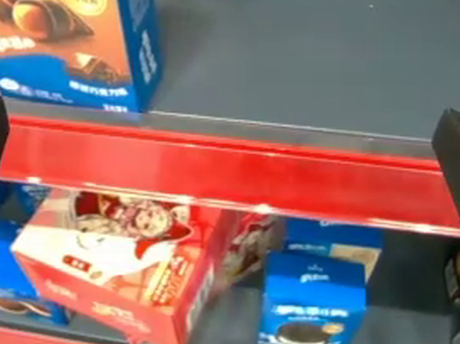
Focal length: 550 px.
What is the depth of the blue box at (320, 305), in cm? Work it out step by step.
Physical span ≈ 9.3 cm
Endpoints: (265, 295), (365, 313)
Apparent span = √((365 - 265)² + (313 - 295)²) = 102 px
Depth = focal length × physical span / apparent span = 550 × 9.3 / 102 = 50.1 cm
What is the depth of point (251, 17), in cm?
33.4
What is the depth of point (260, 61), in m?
0.31
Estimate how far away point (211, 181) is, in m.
0.29
